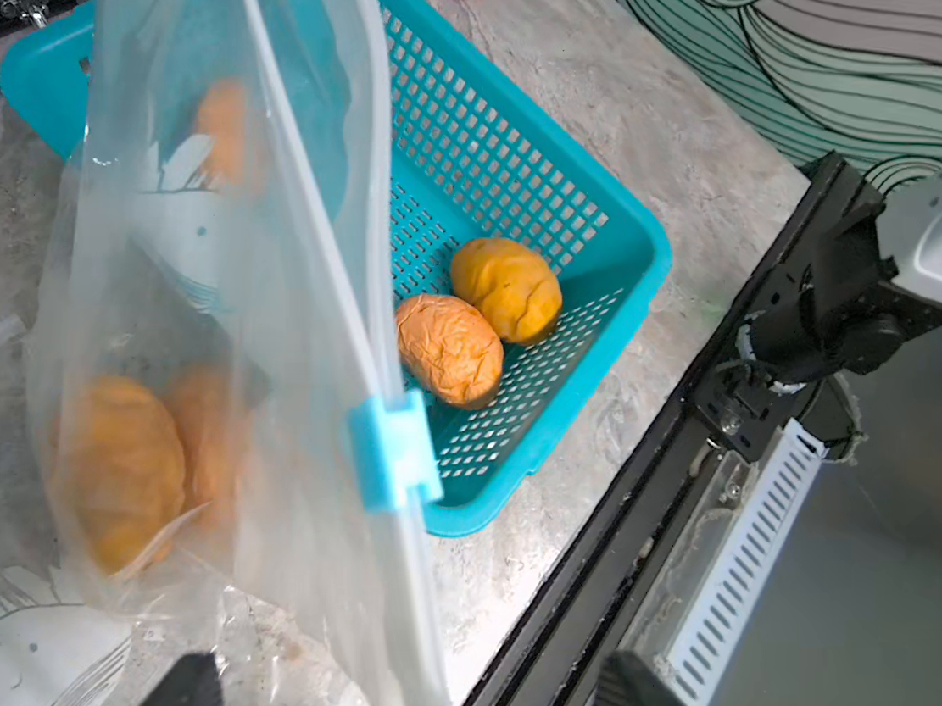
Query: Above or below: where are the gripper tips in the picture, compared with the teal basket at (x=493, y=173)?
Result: below
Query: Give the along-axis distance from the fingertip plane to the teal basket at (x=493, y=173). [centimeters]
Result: ~38.5 cm
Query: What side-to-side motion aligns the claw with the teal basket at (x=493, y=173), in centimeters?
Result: 6.7 cm right
